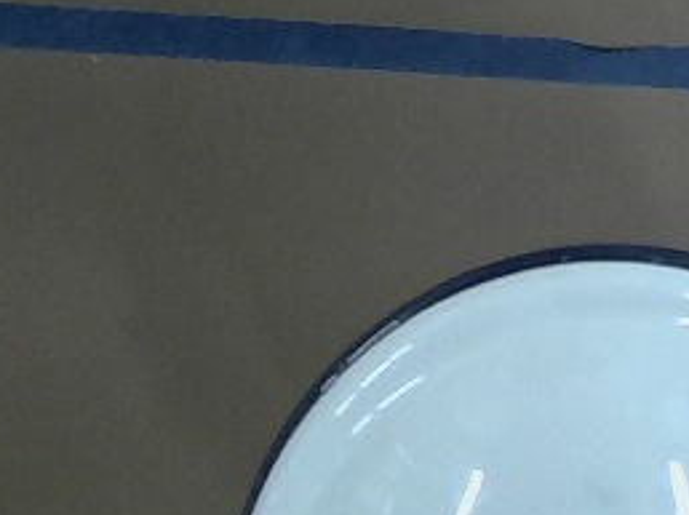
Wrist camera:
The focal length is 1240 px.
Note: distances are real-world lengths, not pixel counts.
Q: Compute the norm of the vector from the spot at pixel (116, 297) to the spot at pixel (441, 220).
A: 7.5 centimetres
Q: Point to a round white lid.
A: (602, 510)
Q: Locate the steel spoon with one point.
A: not in frame
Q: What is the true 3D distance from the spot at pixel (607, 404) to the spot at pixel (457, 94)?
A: 10.9 centimetres
